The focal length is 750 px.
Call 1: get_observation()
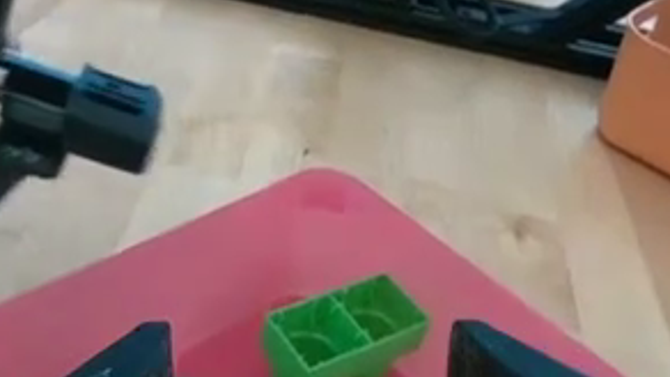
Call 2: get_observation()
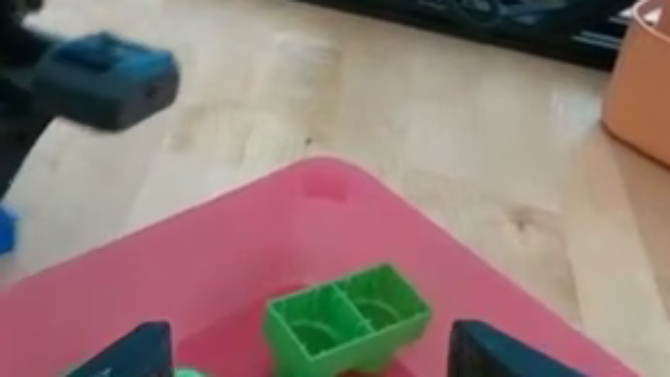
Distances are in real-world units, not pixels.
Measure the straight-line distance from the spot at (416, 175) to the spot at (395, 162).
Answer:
16 mm
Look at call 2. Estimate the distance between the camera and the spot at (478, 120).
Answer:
518 mm
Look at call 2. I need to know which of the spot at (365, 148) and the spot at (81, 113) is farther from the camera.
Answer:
The spot at (365, 148)
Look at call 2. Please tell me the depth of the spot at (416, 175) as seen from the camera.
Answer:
450 mm
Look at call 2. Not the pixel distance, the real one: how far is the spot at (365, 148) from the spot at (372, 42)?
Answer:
141 mm
